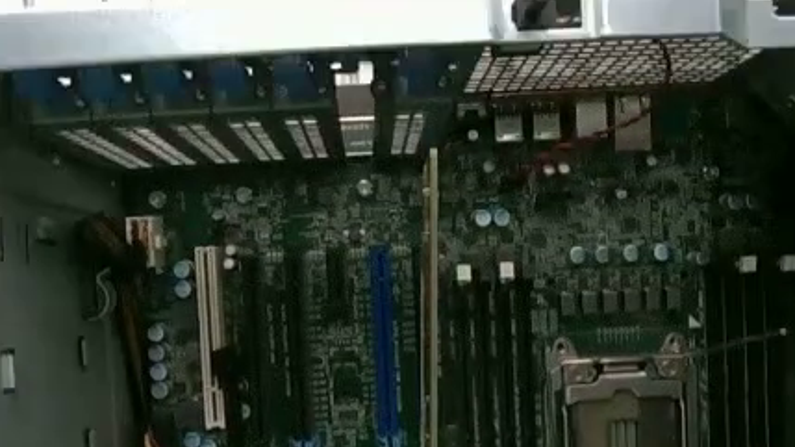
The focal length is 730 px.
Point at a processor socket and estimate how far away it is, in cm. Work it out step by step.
Pixel: (621, 421)
Opposite edges: (547, 440), (695, 433)
Size in pixels = √((695 − 547)² + (440 − 433)²) = 148 px
Real size ≈ 7.5 cm
Depth = focal length × real size ÷ size in pixels = 730 × 7.5 ÷ 148 = 37.0 cm
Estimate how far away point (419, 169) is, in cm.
35.8
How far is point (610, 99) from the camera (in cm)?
33.1
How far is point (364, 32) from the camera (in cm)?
20.6
